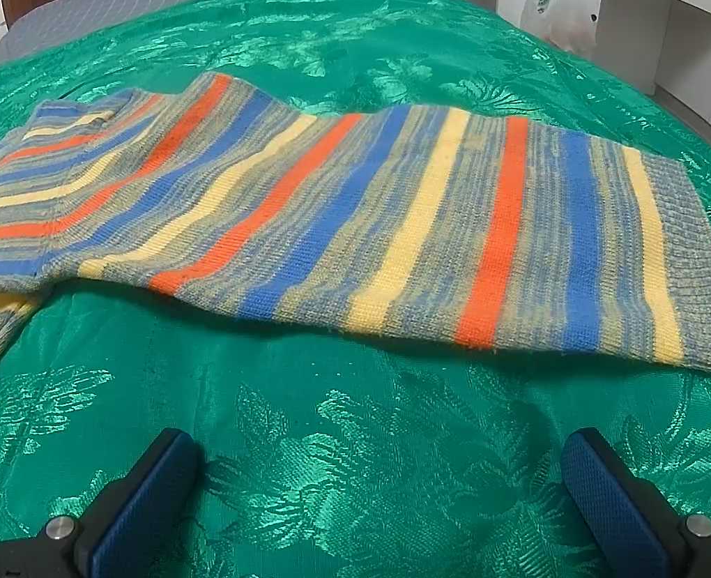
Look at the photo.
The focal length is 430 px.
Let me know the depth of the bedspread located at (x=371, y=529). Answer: 3.1in
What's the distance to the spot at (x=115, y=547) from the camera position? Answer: 2.3in
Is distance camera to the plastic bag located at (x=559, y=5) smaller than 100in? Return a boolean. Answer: True
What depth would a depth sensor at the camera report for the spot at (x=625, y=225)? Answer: 5.0in
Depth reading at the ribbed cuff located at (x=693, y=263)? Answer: 4.5in
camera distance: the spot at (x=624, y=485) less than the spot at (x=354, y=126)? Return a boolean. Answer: True
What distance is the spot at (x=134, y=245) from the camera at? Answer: 5.4in
